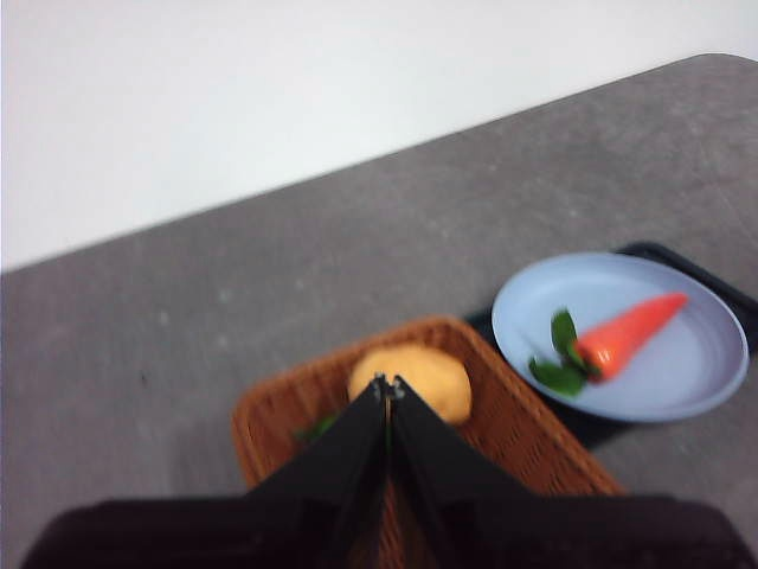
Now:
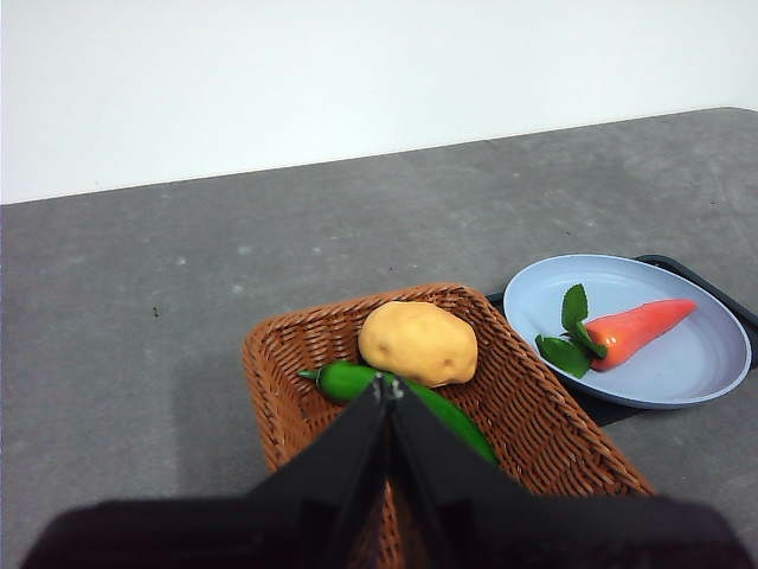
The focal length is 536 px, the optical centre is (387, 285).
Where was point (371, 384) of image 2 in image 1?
on the gripper
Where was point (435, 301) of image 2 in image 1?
[422, 339]
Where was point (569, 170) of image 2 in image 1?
[545, 154]
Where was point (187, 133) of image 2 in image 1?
[151, 177]
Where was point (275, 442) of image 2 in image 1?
hidden
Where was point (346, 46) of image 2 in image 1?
[299, 63]
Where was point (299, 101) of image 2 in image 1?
[260, 126]
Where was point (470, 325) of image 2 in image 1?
[460, 360]
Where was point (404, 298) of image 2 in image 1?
[390, 339]
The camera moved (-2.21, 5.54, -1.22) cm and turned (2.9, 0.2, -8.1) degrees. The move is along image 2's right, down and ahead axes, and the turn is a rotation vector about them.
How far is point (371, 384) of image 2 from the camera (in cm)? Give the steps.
Same point in image 1: it moves with the camera, so can't triangulate
Estimated depth: about 12.5 cm
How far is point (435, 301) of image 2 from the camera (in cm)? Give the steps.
Same point in image 1: (422, 339)
Lens distortion: small
Without the rotation = (422, 339) rotated by (-2.9, -0.2, 8.1) degrees = (410, 371)
Parallax in y = 371 - 301 = 70 px
Pixels from centre = 371 - 285 = 86 px
Depth = (focal length * move down - pixels from centre * move ahead) / parallax = (536 * 5.54 - 86 * (-1.22)) / 70 = (2969.44 - (-104.92)) / 70 = 3074.36 / 70 = 43.9 cm
